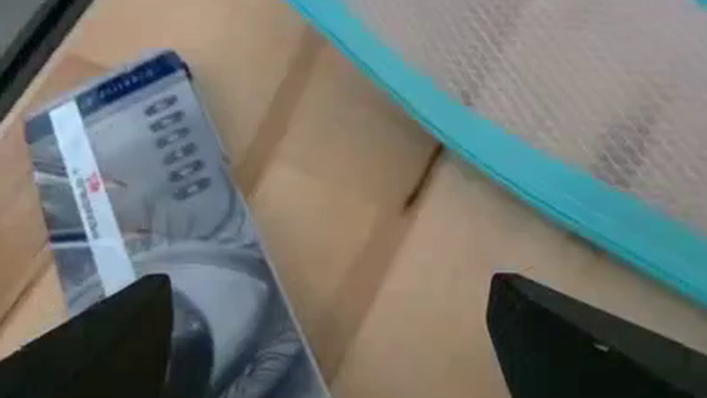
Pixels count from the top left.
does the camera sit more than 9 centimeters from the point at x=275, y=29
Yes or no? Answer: Yes
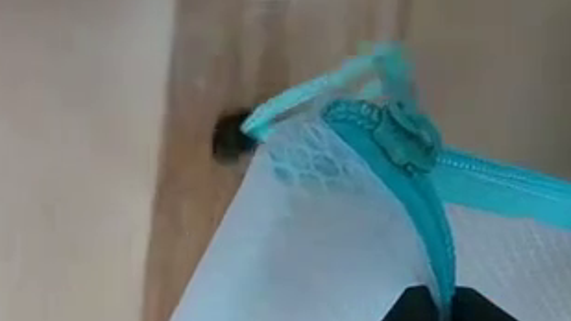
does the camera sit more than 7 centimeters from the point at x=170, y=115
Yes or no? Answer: Yes
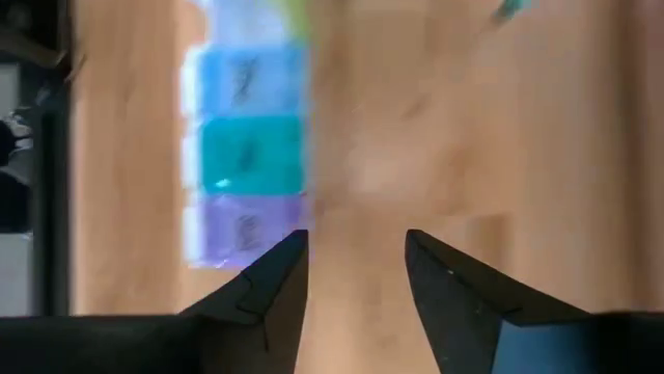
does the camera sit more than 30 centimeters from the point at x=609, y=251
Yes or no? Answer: No
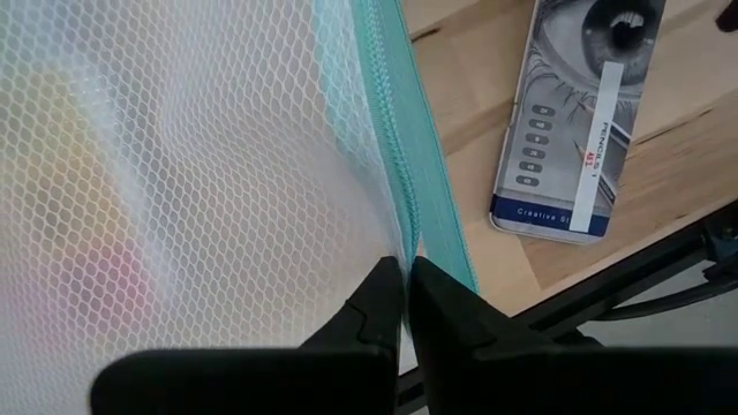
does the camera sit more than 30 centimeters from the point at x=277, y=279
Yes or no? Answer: No
